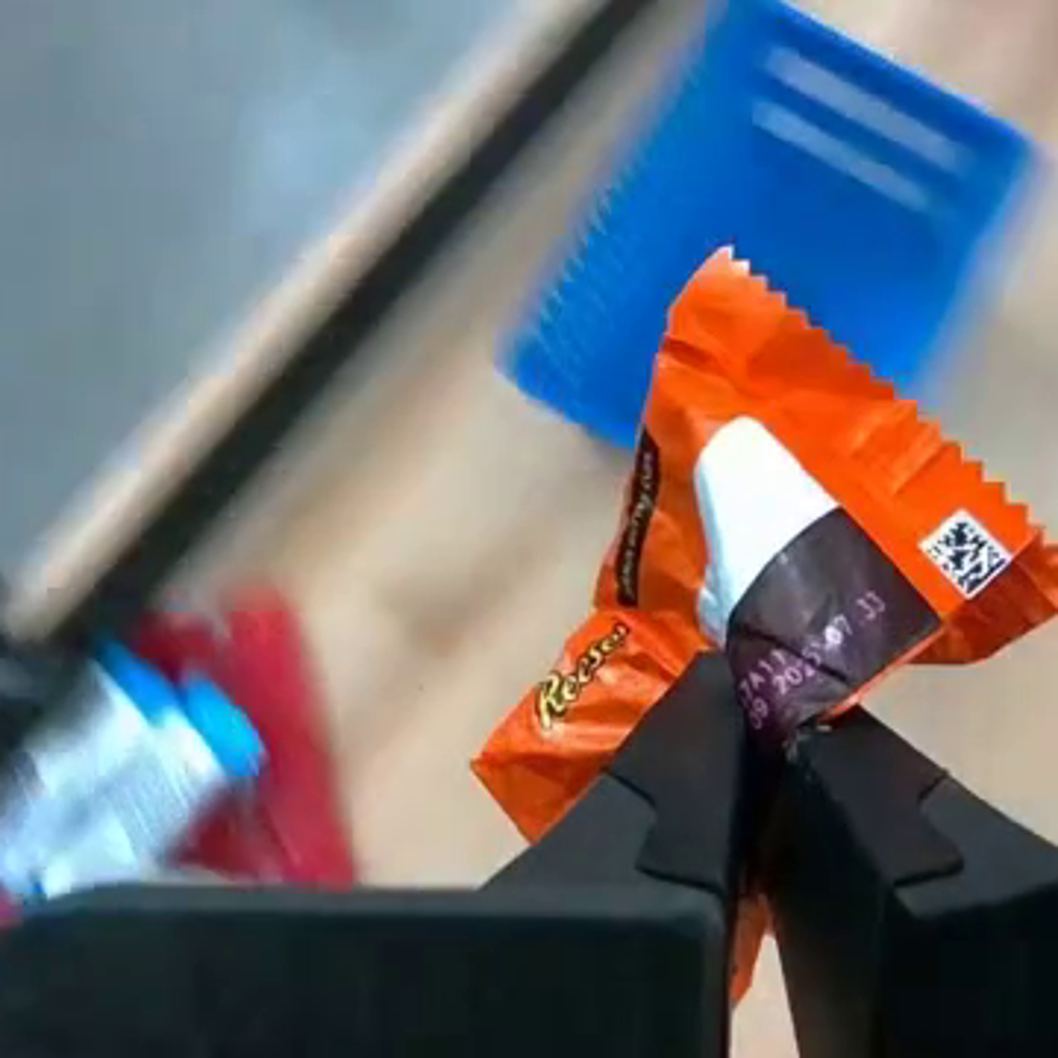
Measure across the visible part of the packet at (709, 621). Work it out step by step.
Real size: about 6.4 cm
Endpoints: (518, 827), (913, 404)
Size in the image = sqrt((913 - 518)^2 + (827 - 404)^2) = 579 px
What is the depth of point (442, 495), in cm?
34.0
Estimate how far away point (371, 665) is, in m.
0.33
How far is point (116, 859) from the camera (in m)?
0.31
